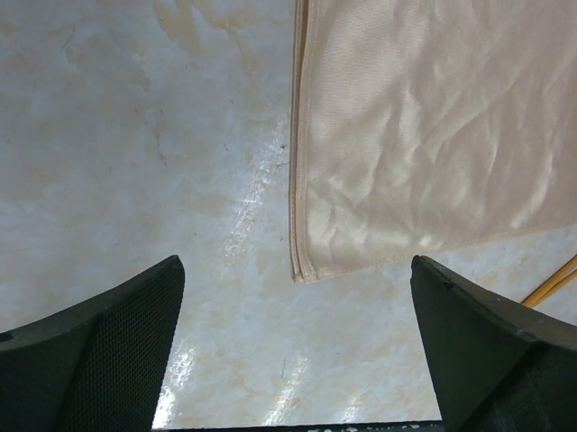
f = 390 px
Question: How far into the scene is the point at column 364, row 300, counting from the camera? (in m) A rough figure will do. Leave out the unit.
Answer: 0.31

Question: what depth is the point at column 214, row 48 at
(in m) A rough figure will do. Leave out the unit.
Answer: 0.19

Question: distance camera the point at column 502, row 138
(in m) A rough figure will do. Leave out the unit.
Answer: 0.30

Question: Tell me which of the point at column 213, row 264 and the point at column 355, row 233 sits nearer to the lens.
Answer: point at column 213, row 264

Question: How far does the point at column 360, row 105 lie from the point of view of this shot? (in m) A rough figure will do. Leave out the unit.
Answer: 0.24

